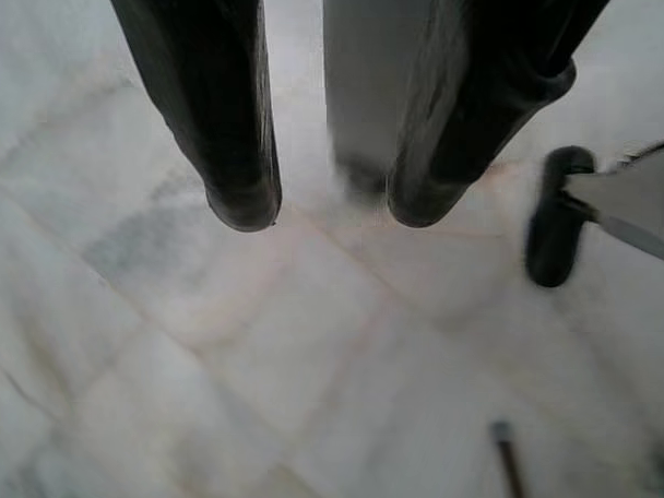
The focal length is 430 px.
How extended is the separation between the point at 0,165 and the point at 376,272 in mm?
545

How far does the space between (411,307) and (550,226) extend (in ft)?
0.64

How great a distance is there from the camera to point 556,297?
0.54 meters

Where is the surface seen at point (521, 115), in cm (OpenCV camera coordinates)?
(2.8, -2.0, 6.4)

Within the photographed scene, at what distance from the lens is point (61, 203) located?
60.6cm

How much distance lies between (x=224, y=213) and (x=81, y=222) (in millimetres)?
612

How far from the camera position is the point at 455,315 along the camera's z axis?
0.56 meters

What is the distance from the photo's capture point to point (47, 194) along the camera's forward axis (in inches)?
23.89

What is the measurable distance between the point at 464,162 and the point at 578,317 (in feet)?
1.82

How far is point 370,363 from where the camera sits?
559 millimetres

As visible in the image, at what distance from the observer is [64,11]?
61.8 cm

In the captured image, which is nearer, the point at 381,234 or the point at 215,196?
the point at 215,196

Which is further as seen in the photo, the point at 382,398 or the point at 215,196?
the point at 382,398

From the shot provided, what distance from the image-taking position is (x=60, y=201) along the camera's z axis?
607 millimetres

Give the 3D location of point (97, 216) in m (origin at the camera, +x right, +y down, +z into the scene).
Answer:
(-0.328, -0.045, 0.605)

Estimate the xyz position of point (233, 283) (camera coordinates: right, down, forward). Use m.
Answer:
(-0.132, 0.046, 0.581)

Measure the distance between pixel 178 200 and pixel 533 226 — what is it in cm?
47.0

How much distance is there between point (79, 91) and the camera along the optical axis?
0.61m

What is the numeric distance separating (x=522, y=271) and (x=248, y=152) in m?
0.55

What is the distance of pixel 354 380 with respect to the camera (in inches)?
22.07

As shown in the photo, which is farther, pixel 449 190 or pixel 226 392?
pixel 226 392
